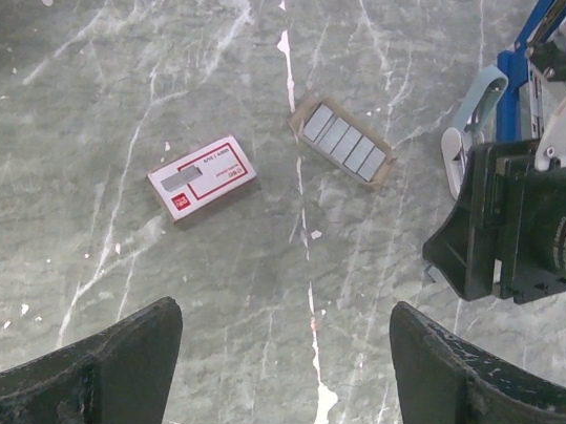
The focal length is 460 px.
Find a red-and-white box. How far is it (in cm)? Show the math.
Position in the image: (212, 170)
Opposite edges: (161, 198), (246, 155)
Apparent span = sqrt((246 - 161)**2 + (198 - 155)**2) = 95 px
Physical span ~ 6.9 cm
Distance = focal length * physical span / apparent span = 460 * 6.9 / 95 = 33.4 cm
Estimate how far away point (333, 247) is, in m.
0.360
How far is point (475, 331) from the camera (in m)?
0.389
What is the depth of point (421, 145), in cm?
40.6
